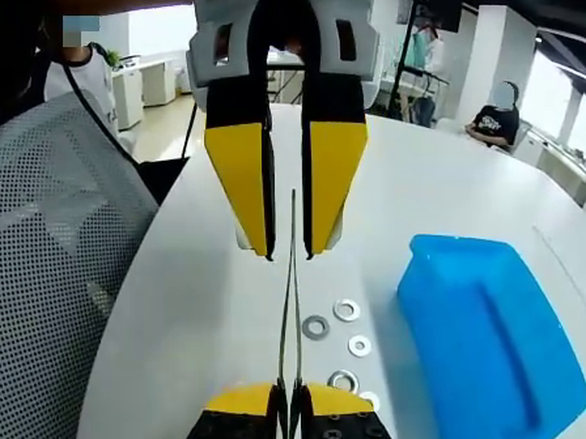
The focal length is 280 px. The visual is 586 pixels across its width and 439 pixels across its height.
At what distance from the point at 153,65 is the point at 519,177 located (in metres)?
4.096

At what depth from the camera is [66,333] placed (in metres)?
0.147

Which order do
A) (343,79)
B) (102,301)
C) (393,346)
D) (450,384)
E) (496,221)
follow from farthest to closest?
1. (496,221)
2. (102,301)
3. (393,346)
4. (450,384)
5. (343,79)

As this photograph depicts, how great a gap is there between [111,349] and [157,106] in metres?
4.256

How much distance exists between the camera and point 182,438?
106 millimetres

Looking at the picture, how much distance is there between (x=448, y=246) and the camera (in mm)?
190

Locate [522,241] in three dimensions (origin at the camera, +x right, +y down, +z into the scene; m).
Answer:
(0.342, 0.017, 0.308)

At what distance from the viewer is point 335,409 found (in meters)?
0.077

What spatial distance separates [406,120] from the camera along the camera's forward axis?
2142mm

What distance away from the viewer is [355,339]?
0.171m

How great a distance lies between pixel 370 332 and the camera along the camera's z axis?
0.582ft

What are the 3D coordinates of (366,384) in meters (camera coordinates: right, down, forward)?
(0.047, 0.101, 0.145)

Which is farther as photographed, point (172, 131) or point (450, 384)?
point (172, 131)

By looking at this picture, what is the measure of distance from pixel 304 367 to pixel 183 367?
0.248 ft

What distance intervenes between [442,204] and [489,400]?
0.887 feet

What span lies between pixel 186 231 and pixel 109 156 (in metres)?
0.112

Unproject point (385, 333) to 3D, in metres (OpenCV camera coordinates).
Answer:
(0.066, 0.080, 0.177)

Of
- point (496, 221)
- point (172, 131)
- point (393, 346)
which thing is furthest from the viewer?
point (172, 131)

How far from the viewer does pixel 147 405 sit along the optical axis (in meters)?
0.117

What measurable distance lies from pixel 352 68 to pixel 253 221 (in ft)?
0.229

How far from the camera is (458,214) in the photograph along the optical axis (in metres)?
0.328

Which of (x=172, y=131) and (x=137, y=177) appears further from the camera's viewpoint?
(x=172, y=131)

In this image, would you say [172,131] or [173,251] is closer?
[173,251]
